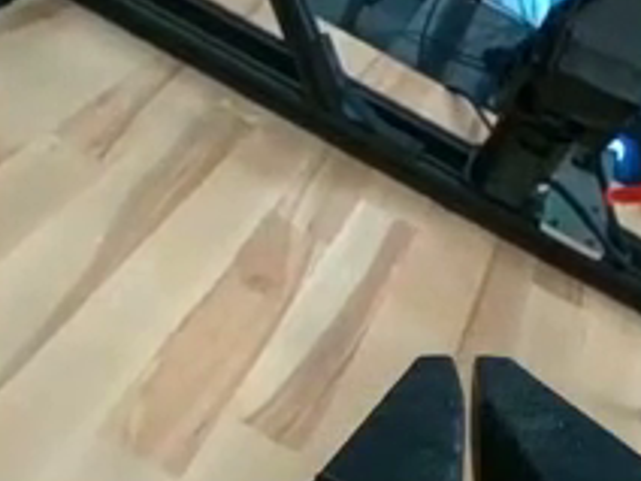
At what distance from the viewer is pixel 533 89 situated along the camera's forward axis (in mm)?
653

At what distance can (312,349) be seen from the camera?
0.541 meters

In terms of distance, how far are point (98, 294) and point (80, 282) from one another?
0.012 m

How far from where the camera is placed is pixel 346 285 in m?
0.597

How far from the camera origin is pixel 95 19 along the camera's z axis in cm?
73.3

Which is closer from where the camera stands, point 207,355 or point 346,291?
point 207,355

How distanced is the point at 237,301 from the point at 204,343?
43 mm

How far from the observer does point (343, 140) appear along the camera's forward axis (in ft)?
2.375

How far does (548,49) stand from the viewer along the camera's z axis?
0.632 metres

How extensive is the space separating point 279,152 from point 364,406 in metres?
0.230

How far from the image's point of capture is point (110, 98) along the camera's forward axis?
2.169 ft

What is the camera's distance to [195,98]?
0.704 meters

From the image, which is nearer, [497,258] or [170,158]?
[170,158]

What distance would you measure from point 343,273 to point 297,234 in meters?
0.040

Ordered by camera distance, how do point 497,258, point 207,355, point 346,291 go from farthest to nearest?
point 497,258 → point 346,291 → point 207,355

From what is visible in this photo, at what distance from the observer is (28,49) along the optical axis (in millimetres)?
668

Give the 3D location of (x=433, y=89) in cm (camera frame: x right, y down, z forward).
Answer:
(10.0, -13.1, 85.1)

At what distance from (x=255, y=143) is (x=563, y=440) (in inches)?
24.17

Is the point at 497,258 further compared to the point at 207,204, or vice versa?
the point at 497,258

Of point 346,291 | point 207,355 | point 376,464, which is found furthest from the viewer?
point 346,291

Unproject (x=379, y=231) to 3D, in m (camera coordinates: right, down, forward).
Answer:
(0.041, -0.006, 0.661)

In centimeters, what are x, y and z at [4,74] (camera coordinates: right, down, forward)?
(-19.7, -10.5, 63.4)

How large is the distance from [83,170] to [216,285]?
11.0 cm
